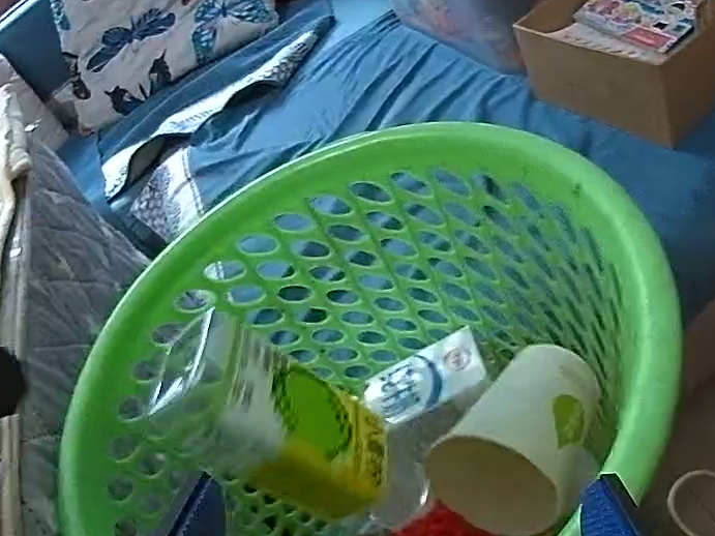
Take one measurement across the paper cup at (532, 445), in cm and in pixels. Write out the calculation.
True span ≈ 9.8 cm
Edge pixels: (465, 519), (595, 377)
Apparent span = √((595 - 465)² + (519 - 377)²) = 193 px
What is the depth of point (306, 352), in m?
0.395
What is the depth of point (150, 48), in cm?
131.4
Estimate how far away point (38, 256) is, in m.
0.388
